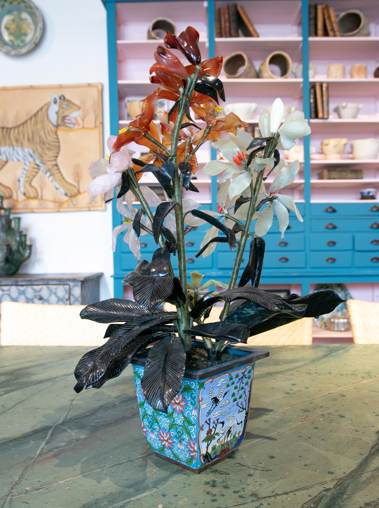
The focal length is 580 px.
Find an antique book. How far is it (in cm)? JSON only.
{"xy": [341, 174], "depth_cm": 274.7}
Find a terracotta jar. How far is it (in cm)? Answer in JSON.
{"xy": [333, 148], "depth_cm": 275.8}
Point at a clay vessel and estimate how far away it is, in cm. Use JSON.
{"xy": [277, 61], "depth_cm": 282.5}
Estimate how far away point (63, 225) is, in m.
2.97
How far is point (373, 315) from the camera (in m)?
1.78
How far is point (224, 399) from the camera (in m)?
1.21
